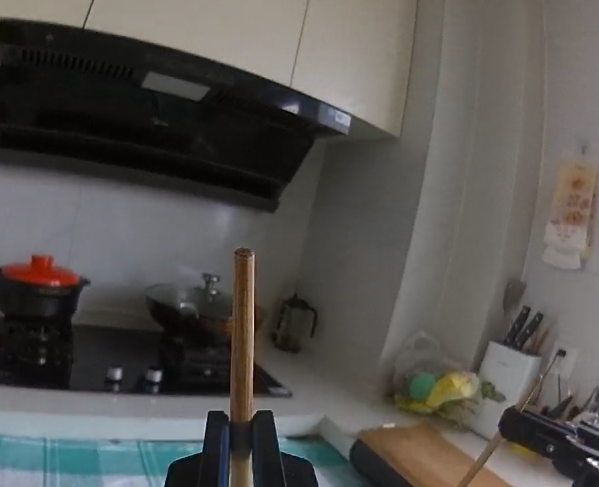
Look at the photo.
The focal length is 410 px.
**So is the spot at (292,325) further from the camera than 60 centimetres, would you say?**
Yes.

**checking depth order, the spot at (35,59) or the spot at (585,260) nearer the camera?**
The spot at (35,59).

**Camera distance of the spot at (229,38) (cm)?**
86.8 centimetres.

